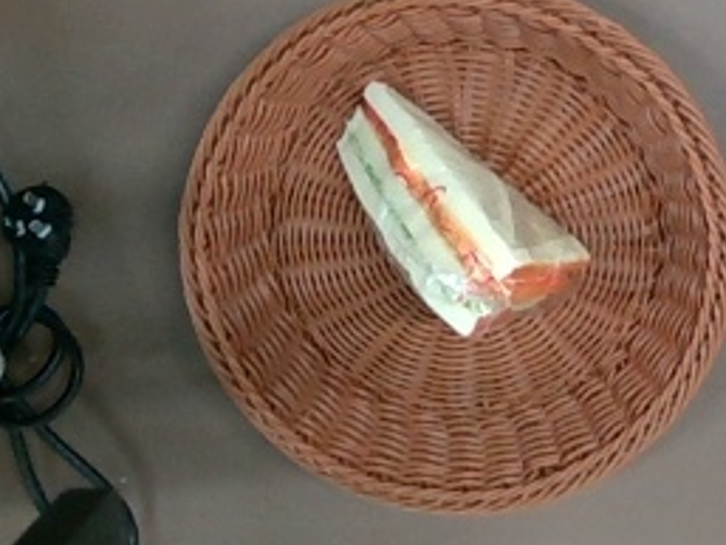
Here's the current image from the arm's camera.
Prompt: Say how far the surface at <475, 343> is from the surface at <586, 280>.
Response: 0.073 metres

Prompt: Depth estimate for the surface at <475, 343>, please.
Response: 0.640 metres

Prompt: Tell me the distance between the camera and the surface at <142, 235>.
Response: 0.670 metres

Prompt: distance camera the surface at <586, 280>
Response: 0.617 metres

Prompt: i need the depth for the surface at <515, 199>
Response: 0.576 metres

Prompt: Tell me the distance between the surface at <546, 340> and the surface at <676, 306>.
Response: 0.081 metres

